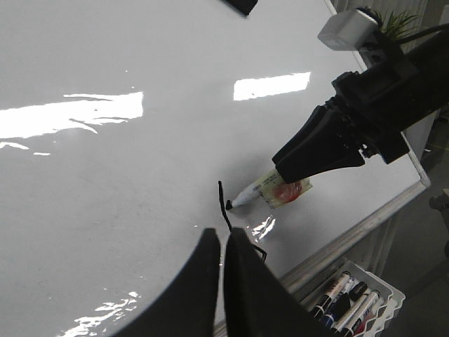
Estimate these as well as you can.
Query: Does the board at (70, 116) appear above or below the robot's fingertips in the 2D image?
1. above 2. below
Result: 1.
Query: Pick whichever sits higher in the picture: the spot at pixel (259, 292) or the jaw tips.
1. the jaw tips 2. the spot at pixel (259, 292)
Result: 1.
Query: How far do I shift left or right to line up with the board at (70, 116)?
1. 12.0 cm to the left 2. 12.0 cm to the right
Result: 1.
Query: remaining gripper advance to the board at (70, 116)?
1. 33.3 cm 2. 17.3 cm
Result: 2.
